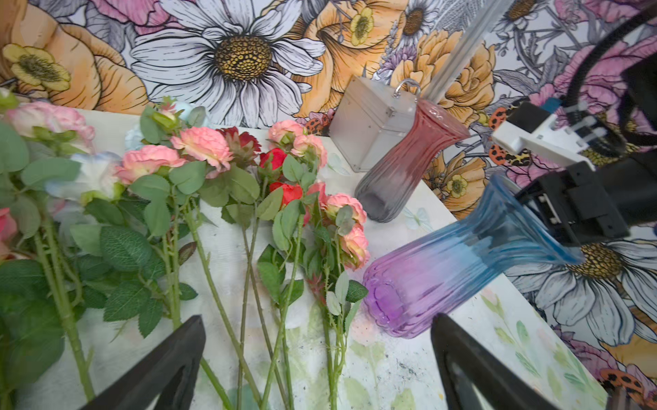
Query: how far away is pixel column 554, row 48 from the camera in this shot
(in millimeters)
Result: 520
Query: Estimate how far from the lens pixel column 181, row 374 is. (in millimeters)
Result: 82
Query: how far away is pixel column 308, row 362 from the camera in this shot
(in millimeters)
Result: 267
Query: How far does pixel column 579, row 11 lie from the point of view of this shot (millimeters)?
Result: 486
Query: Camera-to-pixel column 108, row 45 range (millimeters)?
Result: 322
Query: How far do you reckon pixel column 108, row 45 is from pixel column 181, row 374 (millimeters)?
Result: 456
